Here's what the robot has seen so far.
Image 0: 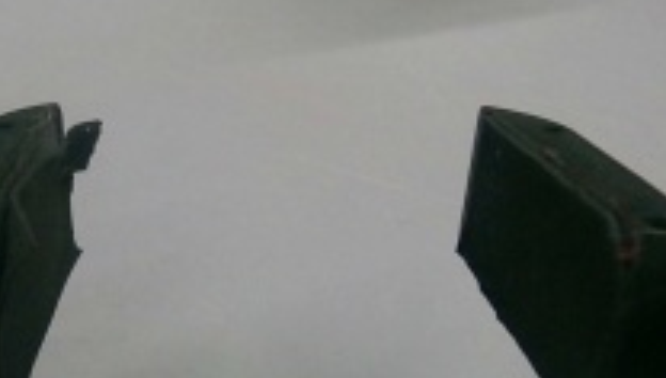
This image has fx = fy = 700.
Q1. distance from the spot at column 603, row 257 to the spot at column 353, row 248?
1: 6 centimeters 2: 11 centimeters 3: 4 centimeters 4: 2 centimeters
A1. 2

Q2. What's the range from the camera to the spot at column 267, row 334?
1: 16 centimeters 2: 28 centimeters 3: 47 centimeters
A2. 1

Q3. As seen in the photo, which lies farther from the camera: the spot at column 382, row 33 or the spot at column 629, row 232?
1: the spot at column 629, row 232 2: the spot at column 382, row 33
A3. 2

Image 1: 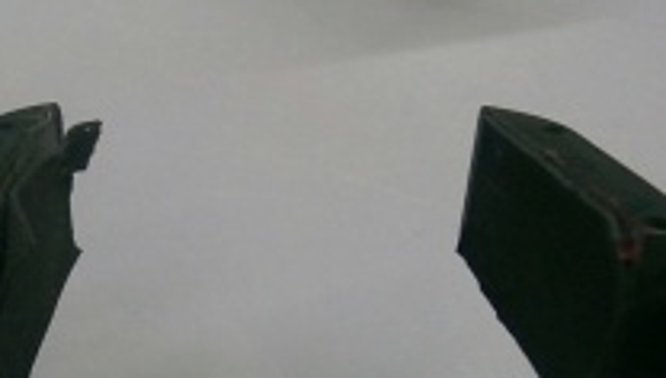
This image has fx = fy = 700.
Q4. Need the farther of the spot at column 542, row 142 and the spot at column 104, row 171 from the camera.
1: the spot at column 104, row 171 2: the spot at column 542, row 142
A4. 1

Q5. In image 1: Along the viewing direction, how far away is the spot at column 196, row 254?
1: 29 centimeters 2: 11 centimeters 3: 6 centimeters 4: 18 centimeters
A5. 4

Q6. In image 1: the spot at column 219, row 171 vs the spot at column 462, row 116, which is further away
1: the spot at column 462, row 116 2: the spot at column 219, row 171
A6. 1

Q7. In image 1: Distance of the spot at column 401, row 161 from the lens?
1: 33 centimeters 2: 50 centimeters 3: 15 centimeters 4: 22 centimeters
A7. 4

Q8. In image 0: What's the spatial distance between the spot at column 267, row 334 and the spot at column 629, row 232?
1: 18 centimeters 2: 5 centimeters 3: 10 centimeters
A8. 3

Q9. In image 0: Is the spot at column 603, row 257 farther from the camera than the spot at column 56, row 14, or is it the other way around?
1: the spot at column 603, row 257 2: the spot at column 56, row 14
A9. 2

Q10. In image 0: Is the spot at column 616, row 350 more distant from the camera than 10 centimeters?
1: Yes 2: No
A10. 2

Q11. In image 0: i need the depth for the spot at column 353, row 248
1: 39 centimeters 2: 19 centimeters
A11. 2

